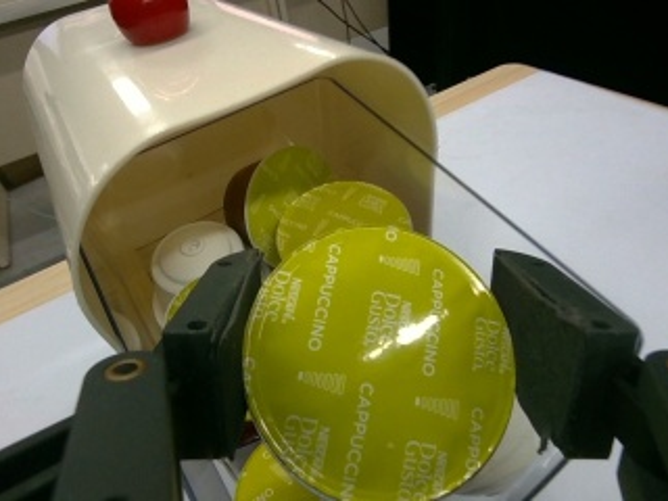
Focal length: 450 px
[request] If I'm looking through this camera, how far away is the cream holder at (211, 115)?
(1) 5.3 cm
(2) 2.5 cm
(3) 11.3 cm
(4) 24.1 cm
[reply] 3
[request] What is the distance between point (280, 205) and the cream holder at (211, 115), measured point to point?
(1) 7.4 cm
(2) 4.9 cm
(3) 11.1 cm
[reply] 1
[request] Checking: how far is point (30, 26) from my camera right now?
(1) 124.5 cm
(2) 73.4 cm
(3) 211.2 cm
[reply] 1
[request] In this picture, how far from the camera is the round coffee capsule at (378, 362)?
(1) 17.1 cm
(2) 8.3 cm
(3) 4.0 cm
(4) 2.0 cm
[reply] 2
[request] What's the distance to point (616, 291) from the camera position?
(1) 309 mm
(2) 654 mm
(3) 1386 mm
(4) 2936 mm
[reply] 1
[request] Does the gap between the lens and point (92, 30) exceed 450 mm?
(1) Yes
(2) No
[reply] 2
